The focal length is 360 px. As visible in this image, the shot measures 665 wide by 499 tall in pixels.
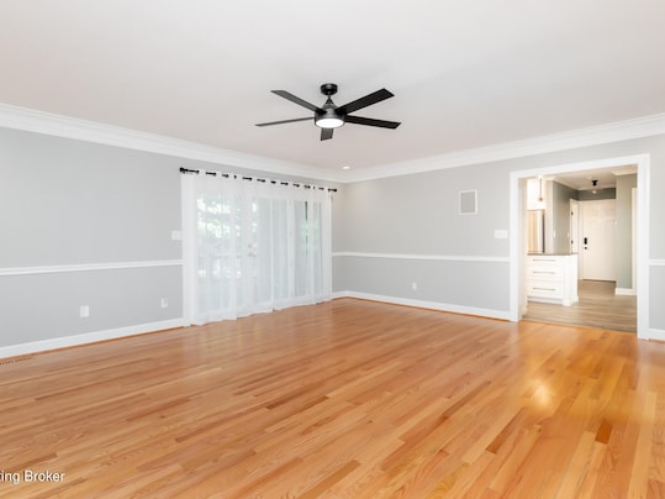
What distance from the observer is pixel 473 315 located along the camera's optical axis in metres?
5.85

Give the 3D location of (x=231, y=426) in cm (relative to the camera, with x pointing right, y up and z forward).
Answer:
(-68, -118, 241)

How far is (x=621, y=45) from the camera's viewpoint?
8.81 ft

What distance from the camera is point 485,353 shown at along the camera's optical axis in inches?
154

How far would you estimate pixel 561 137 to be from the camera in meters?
4.93

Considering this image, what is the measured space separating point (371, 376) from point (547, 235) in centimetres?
714

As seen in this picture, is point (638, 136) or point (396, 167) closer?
point (638, 136)

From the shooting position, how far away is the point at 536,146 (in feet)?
17.0

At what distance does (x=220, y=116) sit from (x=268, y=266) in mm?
2771

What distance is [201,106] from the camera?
3.79m

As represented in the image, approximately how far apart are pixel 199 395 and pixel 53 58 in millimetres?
2861

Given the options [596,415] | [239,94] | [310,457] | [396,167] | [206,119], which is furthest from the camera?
[396,167]

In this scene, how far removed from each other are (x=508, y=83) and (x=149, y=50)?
3008 mm

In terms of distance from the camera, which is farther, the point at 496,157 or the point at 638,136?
the point at 496,157

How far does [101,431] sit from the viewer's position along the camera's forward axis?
2353 mm

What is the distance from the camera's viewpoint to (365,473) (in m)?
1.93

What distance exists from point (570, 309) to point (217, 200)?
20.2ft

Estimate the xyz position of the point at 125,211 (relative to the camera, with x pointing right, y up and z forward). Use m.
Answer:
(-2.71, 0.49, 4.68)

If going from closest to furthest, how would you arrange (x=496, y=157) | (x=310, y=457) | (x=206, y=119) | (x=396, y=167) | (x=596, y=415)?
1. (x=310, y=457)
2. (x=596, y=415)
3. (x=206, y=119)
4. (x=496, y=157)
5. (x=396, y=167)

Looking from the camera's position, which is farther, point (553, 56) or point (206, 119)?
point (206, 119)

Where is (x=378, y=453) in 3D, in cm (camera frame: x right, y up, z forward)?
(26, -118, 211)

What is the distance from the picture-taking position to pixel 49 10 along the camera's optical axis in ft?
7.15

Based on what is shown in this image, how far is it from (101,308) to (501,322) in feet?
17.8
